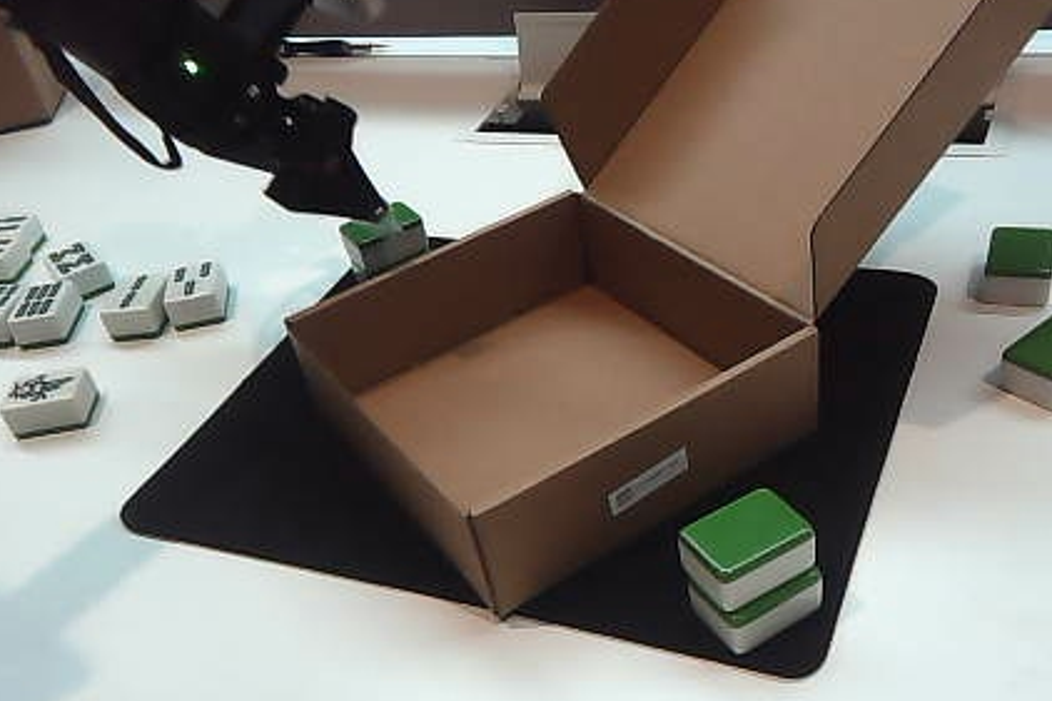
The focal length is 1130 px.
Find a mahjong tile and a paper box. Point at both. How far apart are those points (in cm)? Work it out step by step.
Mahjong tile: pixel (198, 290), depth ≈ 71.5 cm
Paper box: pixel (552, 380), depth ≈ 61.2 cm
Gap in the image plane ≈ 23.1 cm
Depth gap = 71.5 - 61.2 = 10.3 cm
Distance = sqrt(gap in the image plane^2 + depth gap^2) = sqrt(23.1^2 + 10.3^2) = 25.3 cm
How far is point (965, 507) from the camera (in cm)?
50.0
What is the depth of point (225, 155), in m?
0.60
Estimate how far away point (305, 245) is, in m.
0.79
